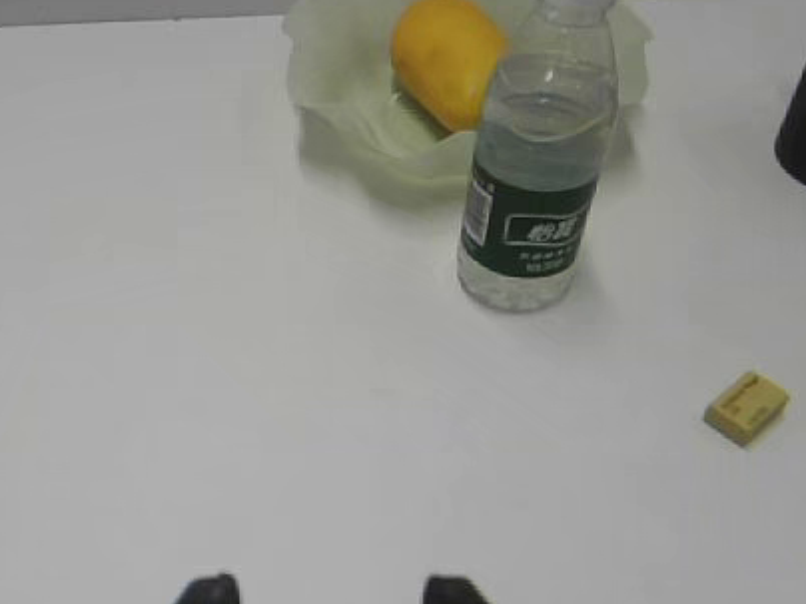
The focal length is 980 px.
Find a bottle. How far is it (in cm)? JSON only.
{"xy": [551, 102], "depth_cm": 41.1}
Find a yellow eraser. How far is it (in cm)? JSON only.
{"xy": [755, 399], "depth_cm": 43.8}
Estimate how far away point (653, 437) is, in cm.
43.8
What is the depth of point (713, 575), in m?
0.39
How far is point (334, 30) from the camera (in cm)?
59.6
